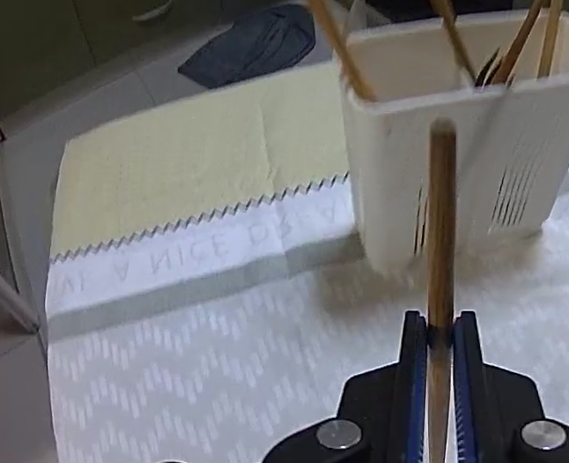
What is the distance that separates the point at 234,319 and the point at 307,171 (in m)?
0.138

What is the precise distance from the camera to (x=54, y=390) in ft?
1.177

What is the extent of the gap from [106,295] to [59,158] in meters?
1.349

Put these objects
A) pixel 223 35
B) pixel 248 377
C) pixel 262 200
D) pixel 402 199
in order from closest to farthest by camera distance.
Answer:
pixel 402 199 < pixel 248 377 < pixel 262 200 < pixel 223 35

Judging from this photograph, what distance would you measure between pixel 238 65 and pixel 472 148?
1537mm

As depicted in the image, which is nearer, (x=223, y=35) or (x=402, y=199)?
(x=402, y=199)

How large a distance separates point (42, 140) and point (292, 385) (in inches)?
62.69

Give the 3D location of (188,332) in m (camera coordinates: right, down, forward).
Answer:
(-0.069, 0.069, 0.370)

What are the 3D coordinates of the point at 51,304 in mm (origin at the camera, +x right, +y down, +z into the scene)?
(-188, 58, 400)

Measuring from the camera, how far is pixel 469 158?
281 mm

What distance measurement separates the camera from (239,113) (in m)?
0.493

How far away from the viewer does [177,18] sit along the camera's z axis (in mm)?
1716

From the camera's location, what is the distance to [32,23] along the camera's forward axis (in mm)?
1454

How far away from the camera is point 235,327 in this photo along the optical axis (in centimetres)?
36.7

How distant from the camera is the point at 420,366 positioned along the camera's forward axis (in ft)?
0.333

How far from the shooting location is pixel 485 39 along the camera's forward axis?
0.927 ft

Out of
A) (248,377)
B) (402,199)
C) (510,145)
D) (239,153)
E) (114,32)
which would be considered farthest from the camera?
(114,32)

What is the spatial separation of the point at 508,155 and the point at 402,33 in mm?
91

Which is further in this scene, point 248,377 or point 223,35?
point 223,35

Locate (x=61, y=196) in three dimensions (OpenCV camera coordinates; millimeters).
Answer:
(-208, -28, 468)

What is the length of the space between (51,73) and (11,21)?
246mm

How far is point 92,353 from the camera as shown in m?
0.372

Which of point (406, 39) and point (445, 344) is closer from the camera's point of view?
point (445, 344)
